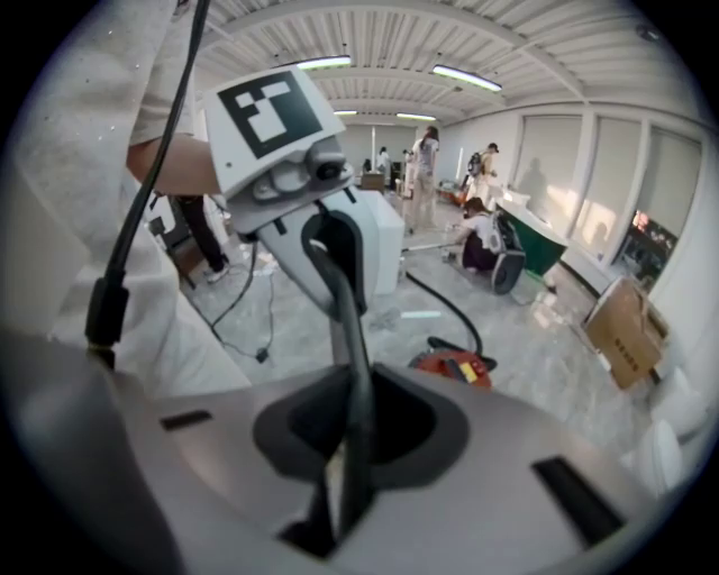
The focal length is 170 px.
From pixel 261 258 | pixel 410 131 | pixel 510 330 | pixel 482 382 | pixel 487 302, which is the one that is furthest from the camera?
pixel 410 131

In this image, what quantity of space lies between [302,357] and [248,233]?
102.6 cm

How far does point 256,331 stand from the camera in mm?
1082

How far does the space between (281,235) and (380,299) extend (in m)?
1.268

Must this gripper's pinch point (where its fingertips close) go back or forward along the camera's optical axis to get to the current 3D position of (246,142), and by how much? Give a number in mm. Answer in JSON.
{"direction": "back", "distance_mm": 31}

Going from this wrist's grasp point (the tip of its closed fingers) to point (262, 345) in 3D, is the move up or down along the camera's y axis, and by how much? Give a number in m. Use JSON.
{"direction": "down", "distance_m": 0.374}

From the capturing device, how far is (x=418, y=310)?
1258 mm

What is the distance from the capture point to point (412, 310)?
49.75 inches

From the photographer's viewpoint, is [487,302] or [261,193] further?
[487,302]

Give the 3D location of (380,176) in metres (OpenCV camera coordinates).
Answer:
(0.336, -2.155, 3.122)

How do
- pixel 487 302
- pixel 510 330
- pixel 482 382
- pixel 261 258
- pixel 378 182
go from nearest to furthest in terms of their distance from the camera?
pixel 482 382 → pixel 510 330 → pixel 487 302 → pixel 261 258 → pixel 378 182

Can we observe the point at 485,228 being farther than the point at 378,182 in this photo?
No

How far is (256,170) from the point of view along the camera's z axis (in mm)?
81

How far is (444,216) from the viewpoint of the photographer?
11.046ft

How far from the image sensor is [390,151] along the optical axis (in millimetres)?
5494

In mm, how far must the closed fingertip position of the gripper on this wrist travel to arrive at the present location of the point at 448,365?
472

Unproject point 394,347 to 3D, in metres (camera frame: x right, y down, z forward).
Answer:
(0.196, 0.415, 1.018)

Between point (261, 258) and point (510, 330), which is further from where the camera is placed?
point (261, 258)

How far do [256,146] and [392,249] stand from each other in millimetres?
1170

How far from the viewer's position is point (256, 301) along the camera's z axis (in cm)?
131.1

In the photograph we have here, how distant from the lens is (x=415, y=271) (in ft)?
5.459

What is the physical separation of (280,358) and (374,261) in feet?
3.502

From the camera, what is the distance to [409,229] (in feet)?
8.528

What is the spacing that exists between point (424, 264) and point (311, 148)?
1.815 metres

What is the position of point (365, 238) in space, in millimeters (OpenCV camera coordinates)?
(2, -38, 143)

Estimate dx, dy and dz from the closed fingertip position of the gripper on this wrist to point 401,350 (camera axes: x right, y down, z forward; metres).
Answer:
(0.243, 0.378, 0.892)

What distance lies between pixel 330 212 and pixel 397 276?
1.288 metres
